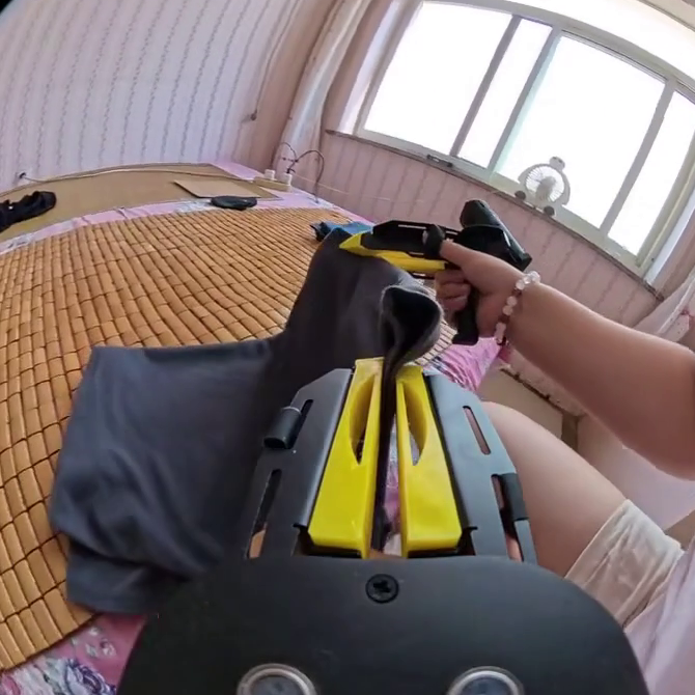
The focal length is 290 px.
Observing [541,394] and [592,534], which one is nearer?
[592,534]

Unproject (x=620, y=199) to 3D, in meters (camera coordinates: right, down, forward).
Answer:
(1.371, -0.806, 0.955)

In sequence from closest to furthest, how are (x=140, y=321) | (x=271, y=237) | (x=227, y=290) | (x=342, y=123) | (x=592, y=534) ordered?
1. (x=592, y=534)
2. (x=140, y=321)
3. (x=227, y=290)
4. (x=271, y=237)
5. (x=342, y=123)

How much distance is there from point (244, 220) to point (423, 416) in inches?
35.71

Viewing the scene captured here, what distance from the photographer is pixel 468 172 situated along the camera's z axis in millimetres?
1406

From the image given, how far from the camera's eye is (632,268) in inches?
38.25

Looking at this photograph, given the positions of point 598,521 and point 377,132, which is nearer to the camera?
point 598,521

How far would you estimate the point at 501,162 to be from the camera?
129.7cm

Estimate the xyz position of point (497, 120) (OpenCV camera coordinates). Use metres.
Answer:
(0.791, -1.315, 1.220)

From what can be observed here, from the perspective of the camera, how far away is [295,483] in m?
0.072

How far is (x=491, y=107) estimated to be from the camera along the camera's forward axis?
1.209 m

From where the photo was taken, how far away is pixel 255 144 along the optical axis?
1.761 meters

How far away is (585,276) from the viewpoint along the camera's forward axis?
1113mm

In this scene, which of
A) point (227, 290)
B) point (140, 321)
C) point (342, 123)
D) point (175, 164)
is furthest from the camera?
point (342, 123)

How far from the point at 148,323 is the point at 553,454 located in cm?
56.8

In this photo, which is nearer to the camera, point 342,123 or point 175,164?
point 175,164

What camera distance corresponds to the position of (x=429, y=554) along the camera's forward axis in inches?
2.19

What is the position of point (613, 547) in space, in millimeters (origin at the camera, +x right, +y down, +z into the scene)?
(225, 176, 144)

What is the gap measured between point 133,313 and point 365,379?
0.459 m

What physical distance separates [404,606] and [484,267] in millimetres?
273

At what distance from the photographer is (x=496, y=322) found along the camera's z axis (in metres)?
0.254

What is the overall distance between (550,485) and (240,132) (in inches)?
91.24

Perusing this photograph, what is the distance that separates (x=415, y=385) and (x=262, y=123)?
2.317 meters
